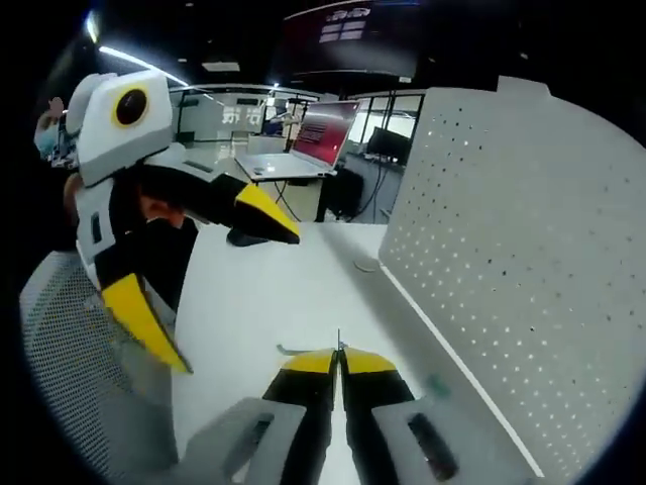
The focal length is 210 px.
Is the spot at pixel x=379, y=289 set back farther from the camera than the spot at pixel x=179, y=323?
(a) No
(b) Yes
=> (b) Yes
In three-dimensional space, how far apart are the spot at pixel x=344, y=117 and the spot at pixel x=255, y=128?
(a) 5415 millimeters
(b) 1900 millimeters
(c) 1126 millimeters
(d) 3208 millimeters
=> (a) 5415 millimeters
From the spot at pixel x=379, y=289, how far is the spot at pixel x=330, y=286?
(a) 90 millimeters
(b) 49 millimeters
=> (a) 90 millimeters
